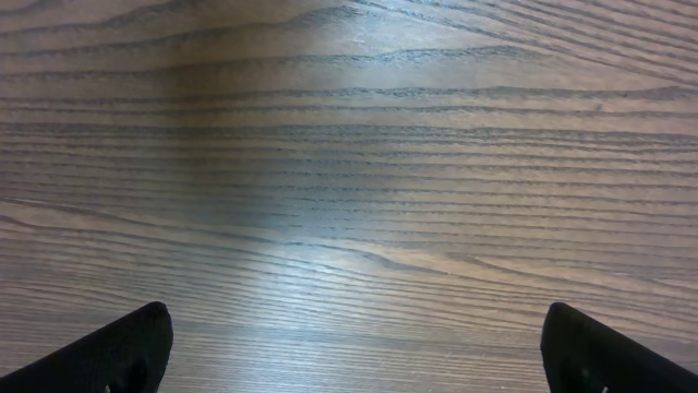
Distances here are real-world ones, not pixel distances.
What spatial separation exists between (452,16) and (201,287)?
0.200m

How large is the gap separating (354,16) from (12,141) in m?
0.171

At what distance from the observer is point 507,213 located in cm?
20.9

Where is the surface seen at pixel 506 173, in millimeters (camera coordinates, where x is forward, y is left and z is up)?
(198, -87, 14)

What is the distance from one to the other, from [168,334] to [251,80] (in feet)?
0.379

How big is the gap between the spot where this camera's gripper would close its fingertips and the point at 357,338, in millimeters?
159

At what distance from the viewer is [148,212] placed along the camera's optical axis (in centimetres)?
18.8

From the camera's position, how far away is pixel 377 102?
17.4cm

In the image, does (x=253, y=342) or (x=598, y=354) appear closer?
(x=598, y=354)

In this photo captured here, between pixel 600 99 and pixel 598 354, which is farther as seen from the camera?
pixel 600 99

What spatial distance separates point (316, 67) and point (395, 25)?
40 mm

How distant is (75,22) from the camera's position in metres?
0.148

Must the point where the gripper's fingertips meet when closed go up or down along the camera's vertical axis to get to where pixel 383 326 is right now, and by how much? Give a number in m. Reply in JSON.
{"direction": "down", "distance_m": 0.054}

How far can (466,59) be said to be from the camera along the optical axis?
170mm

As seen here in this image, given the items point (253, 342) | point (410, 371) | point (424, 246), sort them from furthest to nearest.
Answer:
1. point (410, 371)
2. point (253, 342)
3. point (424, 246)

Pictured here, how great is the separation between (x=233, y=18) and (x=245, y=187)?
80 millimetres

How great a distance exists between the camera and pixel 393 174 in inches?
7.55

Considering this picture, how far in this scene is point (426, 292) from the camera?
0.229 meters

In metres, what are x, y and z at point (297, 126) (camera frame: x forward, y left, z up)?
(0.176, 0.027, 0.035)

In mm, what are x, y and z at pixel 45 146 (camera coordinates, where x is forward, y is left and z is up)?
(169, 148, 24)

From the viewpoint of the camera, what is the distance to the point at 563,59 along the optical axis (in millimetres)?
173

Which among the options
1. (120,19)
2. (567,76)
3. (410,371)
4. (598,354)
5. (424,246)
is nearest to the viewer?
(598,354)

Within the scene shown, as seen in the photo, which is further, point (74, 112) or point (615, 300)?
point (615, 300)

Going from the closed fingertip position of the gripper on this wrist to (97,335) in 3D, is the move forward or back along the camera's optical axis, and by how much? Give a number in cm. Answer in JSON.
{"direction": "back", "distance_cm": 2.3}

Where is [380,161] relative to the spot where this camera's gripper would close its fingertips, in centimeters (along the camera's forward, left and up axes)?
(9.3, -1.6, 5.3)

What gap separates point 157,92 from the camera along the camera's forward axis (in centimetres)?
16.3

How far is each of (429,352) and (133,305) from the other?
7.79 inches
